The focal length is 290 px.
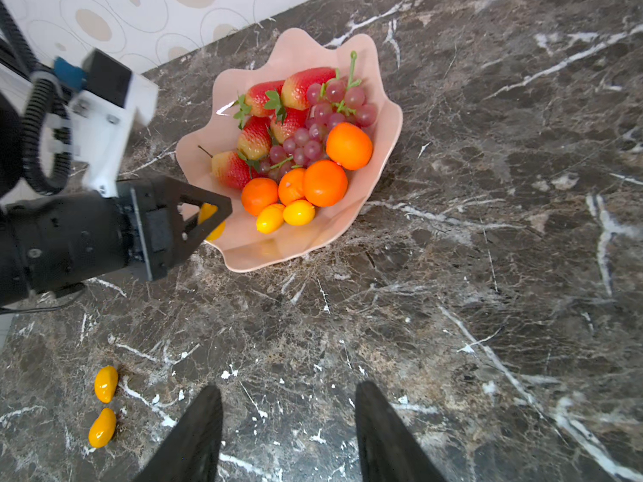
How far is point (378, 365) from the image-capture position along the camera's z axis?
0.260 m

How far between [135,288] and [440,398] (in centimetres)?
38.4

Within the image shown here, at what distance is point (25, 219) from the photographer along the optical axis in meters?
0.151

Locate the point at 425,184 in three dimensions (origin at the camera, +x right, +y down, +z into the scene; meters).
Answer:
(0.097, -0.051, 0.288)

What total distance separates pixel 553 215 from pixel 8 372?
76.7 centimetres

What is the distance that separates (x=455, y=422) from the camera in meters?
0.233

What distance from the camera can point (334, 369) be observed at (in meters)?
0.271

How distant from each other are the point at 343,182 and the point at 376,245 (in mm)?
66

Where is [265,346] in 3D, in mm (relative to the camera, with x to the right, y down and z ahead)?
(-59, 101, 299)

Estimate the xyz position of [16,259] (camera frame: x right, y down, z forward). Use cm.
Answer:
(-17.0, 1.0, 14.4)

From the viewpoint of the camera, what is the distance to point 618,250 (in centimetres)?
23.0

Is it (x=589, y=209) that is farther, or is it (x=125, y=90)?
(x=589, y=209)

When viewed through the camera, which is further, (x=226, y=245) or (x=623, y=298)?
(x=226, y=245)

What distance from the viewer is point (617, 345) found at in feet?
0.711

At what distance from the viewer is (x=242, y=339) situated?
31.0 cm

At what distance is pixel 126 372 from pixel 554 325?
44.4 centimetres

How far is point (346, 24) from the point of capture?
0.381 meters

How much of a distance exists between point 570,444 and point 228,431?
0.884 feet

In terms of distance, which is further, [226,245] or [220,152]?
[220,152]

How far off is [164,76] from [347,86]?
0.429m

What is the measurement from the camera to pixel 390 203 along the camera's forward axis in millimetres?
294

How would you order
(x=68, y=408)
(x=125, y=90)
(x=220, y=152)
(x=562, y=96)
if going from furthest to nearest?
(x=68, y=408) → (x=220, y=152) → (x=562, y=96) → (x=125, y=90)

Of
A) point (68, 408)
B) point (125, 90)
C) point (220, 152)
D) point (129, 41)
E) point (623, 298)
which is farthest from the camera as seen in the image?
point (129, 41)
